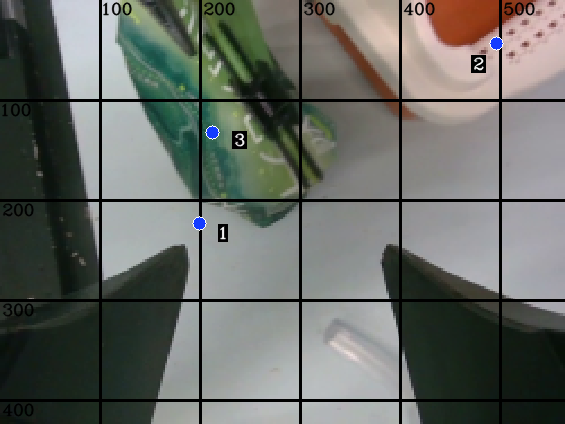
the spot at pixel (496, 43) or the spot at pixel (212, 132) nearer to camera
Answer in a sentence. The closer one is the spot at pixel (212, 132).
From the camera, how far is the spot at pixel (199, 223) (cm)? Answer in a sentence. Its depth is about 37.1 centimeters.
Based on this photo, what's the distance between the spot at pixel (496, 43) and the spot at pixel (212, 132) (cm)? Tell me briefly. Around 26.1 centimeters, point to point.
